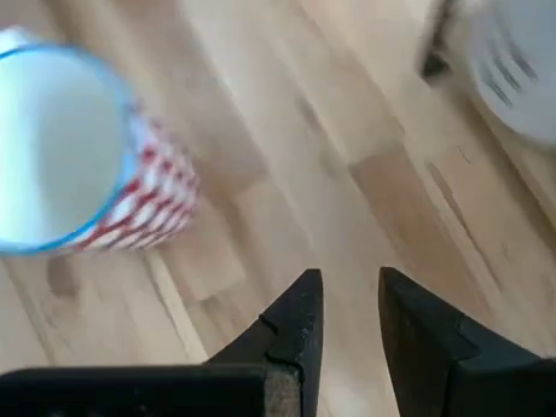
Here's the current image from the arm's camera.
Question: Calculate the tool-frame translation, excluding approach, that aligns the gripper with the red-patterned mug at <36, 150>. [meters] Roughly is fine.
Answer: In the tool frame, pointing the fingers straight at the red-patterned mug at <36, 150> calls for a shift of 0.14 meters to the left and 0.02 meters up.

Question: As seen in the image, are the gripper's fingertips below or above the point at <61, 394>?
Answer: The gripper's fingertips appear above the point at <61, 394> in the image.

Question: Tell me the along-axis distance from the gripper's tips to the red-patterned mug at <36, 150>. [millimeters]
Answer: I'd say 83 millimeters.

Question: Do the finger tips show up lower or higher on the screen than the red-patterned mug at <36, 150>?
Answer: In the frame, the finger tips appear lower than the red-patterned mug at <36, 150>.

